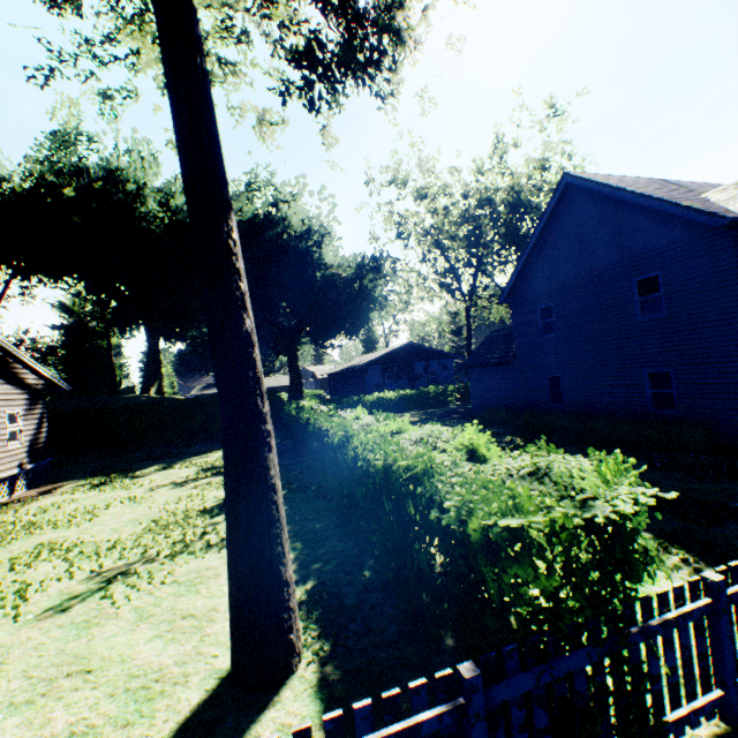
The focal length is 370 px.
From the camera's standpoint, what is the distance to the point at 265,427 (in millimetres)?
4512

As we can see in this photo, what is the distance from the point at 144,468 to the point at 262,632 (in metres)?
17.5

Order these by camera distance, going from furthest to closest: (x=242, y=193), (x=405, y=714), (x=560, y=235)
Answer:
(x=242, y=193)
(x=560, y=235)
(x=405, y=714)

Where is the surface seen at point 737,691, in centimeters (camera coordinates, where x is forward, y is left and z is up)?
(324, -323, -283)

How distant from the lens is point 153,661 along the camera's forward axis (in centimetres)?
480

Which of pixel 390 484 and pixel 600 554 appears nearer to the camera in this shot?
pixel 600 554

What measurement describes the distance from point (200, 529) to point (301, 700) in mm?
6410

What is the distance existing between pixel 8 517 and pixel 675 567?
17.9 m

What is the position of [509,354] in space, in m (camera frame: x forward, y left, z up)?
(21.69, -8.23, 0.85)

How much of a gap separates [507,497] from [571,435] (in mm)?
14964

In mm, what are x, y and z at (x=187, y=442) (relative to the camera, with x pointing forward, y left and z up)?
(26719, 13151, -5302)

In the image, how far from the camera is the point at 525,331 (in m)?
19.9

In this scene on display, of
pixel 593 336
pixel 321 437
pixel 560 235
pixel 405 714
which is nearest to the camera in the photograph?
pixel 405 714

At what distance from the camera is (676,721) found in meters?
3.08

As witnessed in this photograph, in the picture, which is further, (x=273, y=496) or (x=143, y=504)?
(x=143, y=504)

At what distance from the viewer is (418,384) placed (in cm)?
3953

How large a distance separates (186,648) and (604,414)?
15966 millimetres

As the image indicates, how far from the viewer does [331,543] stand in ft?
25.3

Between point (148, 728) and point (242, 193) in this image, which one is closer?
point (148, 728)

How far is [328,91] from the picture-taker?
866 cm

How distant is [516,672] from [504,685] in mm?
141

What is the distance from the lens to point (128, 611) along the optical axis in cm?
599

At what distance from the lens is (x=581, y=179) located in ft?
49.7
